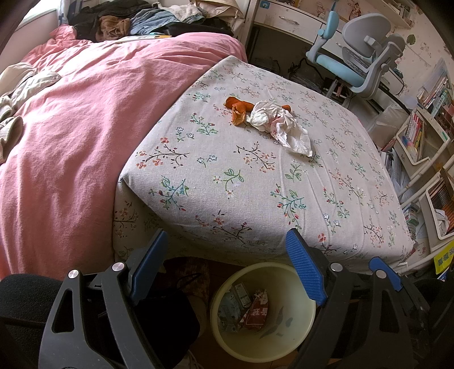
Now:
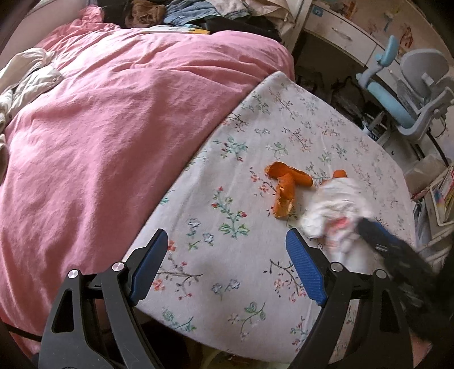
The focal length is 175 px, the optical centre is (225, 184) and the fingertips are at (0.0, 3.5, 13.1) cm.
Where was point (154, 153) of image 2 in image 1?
[149, 99]
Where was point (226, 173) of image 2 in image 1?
[197, 107]
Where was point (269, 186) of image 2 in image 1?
[228, 112]
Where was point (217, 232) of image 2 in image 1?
[196, 132]
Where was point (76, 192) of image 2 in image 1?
[95, 123]
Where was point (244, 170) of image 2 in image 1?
[209, 106]
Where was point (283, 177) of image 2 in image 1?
[237, 103]
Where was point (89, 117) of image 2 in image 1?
[100, 86]
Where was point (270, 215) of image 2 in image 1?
[231, 124]
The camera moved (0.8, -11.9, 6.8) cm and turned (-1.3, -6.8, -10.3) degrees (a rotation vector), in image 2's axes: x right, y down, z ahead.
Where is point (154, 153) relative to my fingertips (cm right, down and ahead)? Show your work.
Match in image 1: (149, 99)
Lens distortion: too large to triangulate
Depth by eye ≈ 16.1 cm
Right of the camera ≈ -7.1 cm
Down from the camera ≈ -3.1 cm
From the fingertips = (right, down, depth) − fingertips = (-7.1, -3.1, 16.1) − (0.0, 3.5, 13.1) = (-7.1, -6.6, 3.0) cm
Would closing now pinch that exact spot? no
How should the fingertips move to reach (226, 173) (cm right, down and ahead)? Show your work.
Match in image 1: (197, 107)
Lens distortion: too large to triangulate
Depth by eye ≈ 18.6 cm
Right of the camera = (x − centre x) × depth ÷ focal length = (226 − 225) × 18.6 ÷ 175 = 0.1 cm
Down from the camera = (y − centre y) × depth ÷ focal length = (173 − 184) × 18.6 ÷ 175 = -1.2 cm
From the fingertips = (right, down, depth) − fingertips = (0.1, -1.2, 18.6) − (0.0, 3.5, 13.1) = (0.1, -4.7, 5.5) cm
Would closing now pinch that exact spot? no
